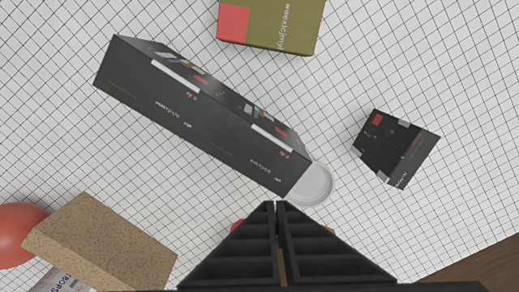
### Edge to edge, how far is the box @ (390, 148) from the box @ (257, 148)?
5.9 cm

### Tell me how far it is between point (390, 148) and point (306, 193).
10.7 cm

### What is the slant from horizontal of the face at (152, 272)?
90°

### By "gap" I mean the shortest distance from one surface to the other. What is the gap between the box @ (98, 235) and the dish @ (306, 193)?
15.8 cm

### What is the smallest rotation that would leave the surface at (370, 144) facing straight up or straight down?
90°

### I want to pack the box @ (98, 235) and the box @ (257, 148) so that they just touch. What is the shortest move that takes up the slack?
15.1 cm

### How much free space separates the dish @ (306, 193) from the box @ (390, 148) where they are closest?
2.8 cm

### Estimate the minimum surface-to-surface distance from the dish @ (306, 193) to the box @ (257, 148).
1.3 cm

